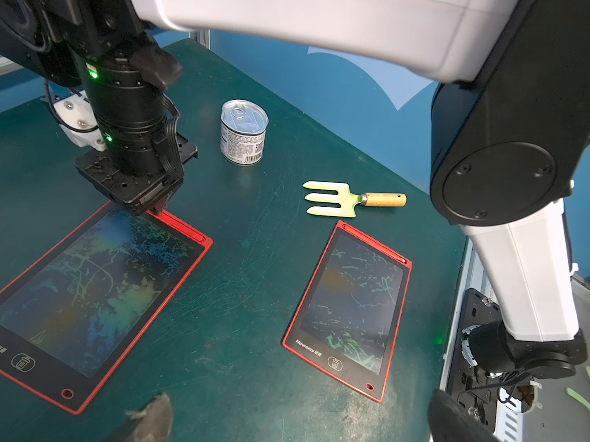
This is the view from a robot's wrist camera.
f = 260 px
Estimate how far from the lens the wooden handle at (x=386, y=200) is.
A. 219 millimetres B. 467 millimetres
B. 467 millimetres
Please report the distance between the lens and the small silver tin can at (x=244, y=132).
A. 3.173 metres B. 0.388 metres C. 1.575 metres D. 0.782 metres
B. 0.388 metres
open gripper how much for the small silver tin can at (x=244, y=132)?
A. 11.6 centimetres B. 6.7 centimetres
B. 6.7 centimetres
